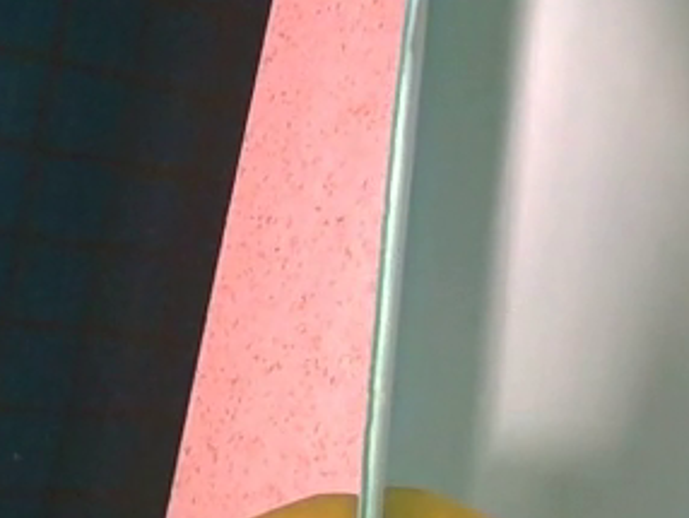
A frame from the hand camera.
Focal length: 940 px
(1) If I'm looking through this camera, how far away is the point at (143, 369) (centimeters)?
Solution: approximately 43.3 cm
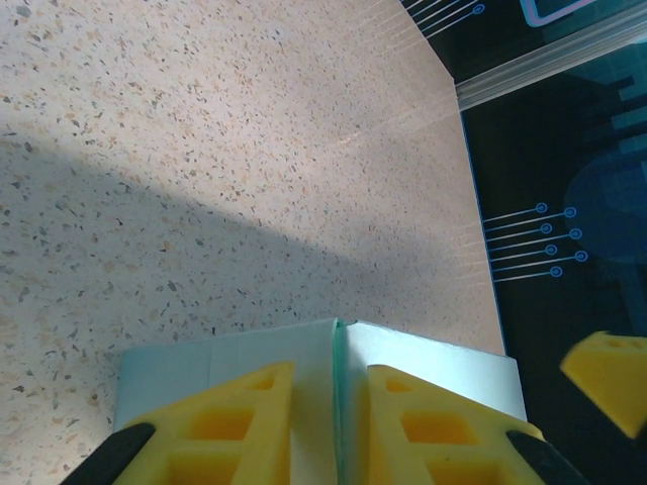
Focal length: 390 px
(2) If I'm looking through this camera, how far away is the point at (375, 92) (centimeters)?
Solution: approximately 41.0 cm
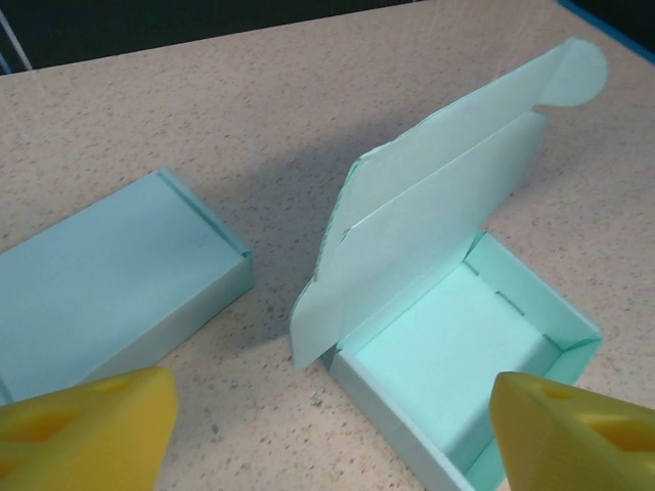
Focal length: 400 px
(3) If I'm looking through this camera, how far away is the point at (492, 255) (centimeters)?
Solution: approximately 29.9 cm
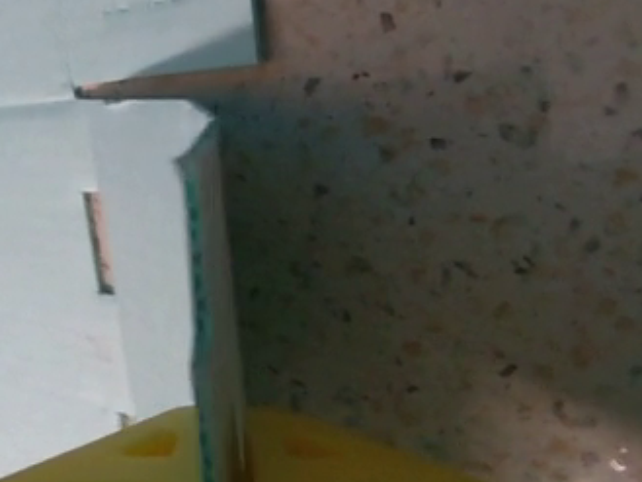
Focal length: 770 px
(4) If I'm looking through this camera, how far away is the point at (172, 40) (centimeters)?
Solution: approximately 11.8 cm
